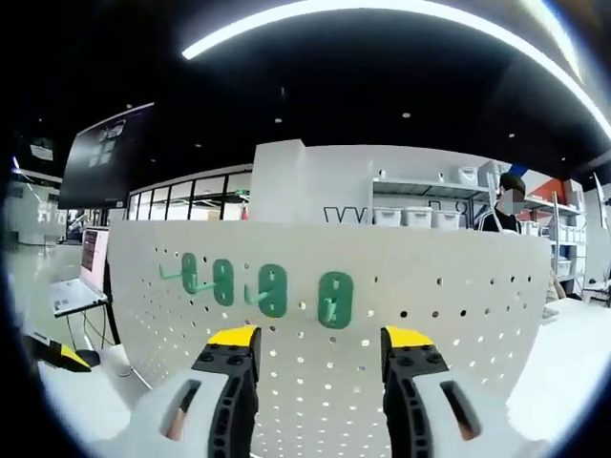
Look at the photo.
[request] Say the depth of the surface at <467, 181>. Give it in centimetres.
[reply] ~182 cm
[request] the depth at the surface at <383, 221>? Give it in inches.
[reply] ~77 in
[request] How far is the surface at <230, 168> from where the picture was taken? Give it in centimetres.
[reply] ~357 cm
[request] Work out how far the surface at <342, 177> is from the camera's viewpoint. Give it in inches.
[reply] ~104 in
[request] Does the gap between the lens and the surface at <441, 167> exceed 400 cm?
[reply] no
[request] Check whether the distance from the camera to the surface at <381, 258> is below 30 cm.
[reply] yes
